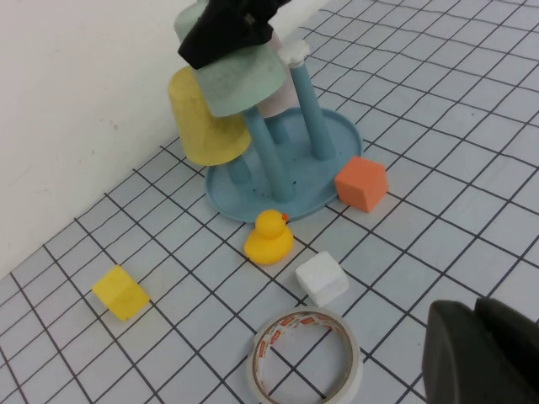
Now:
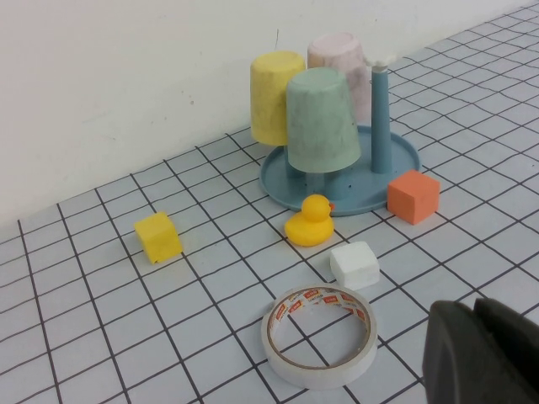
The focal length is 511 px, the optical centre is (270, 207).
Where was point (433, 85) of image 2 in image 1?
[356, 38]
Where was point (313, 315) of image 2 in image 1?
[295, 340]
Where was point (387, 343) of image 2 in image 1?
[371, 355]
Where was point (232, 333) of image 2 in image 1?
[221, 382]
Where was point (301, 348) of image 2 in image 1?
[291, 382]
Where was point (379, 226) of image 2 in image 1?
[337, 222]
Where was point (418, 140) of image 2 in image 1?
[355, 111]
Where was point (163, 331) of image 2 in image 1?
[153, 395]
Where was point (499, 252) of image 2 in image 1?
[457, 225]
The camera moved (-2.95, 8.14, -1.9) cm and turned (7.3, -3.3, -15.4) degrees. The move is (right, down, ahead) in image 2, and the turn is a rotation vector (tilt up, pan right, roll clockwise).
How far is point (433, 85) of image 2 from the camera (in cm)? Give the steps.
Same point in image 1: (356, 38)
Lens distortion: small
Corrected for the turn = (356, 38) rotated by (-7.3, 3.3, 15.4) degrees = (416, 137)
Parallax in y = 137 - 85 = 52 px
Pixels from centre = 137 - 207 = -70 px
Depth = (focal length * move down - pixels from centre * move ahead) / parallax = (511 * 8.14 - (-70) * (-1.9)) / 52 = (4159.54 - 133) / 52 = 4026.54 / 52 = 77.4 cm
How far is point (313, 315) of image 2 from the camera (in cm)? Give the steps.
Same point in image 1: (295, 340)
Lens distortion: small
Corrected for the turn = (295, 340) rotated by (-7.3, 3.3, 15.4) degrees = (279, 418)
Parallax in y = 418 - 315 = 103 px
Pixels from centre = 418 - 207 = 211 px
Depth = (focal length * move down - pixels from centre * move ahead) / parallax = (511 * 8.14 - 211 * (-1.9)) / 103 = (4159.54 - (-400.9)) / 103 = 4560.44 / 103 = 44.3 cm
